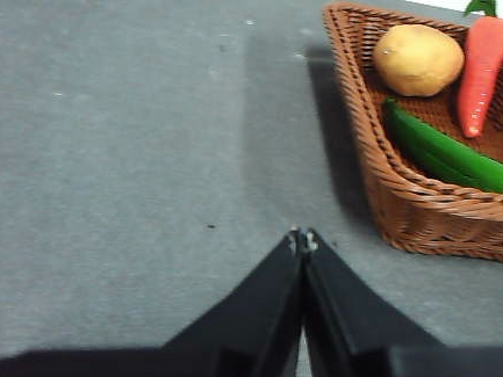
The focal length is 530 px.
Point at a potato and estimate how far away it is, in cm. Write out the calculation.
Pixel: (418, 58)
Edge pixels: (373, 60), (464, 60)
Apparent span = 464 - 373 = 91 px
Physical span ~ 8.0 cm
Distance = focal length * physical span / apparent span = 530 * 8.0 / 91 = 46.6 cm
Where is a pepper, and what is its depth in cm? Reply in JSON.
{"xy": [462, 160], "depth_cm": 35.1}
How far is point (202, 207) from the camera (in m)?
0.314
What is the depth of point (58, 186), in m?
0.299
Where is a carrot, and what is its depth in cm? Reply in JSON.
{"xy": [482, 70], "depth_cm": 46.5}
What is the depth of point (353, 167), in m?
0.385
